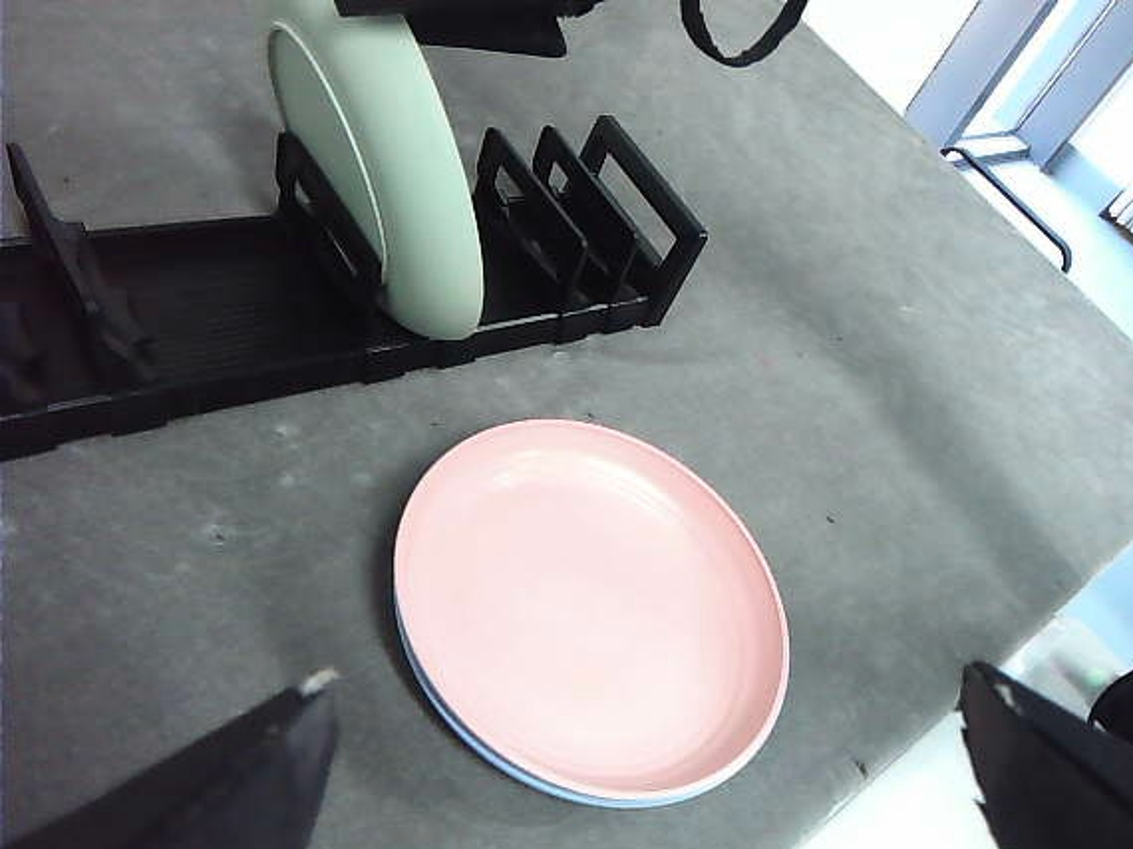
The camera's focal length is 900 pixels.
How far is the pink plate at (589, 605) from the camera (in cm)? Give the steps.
Real span ≈ 20.0 cm
Edges: (413, 492), (770, 730)
Span in the image = √((770 - 413)² + (730 - 492)²) = 429 px
Distance = focal length · real span / span in the image = 900 · 20.0 / 429 = 42.0 cm
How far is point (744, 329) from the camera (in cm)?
66.4
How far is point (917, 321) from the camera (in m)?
0.769
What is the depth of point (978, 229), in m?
0.928
